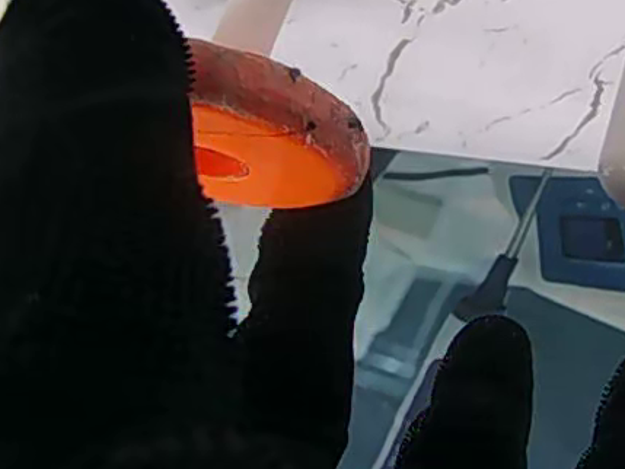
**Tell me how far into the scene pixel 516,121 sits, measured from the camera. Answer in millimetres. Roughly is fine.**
348 mm

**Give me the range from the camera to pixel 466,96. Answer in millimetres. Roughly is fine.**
346 mm

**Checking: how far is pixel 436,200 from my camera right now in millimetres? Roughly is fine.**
669 mm

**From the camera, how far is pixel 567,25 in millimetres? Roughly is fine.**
250 mm

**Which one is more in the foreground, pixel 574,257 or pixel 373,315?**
pixel 574,257

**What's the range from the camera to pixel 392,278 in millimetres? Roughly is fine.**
659 mm

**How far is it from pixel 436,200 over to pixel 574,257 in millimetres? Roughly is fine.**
142 mm

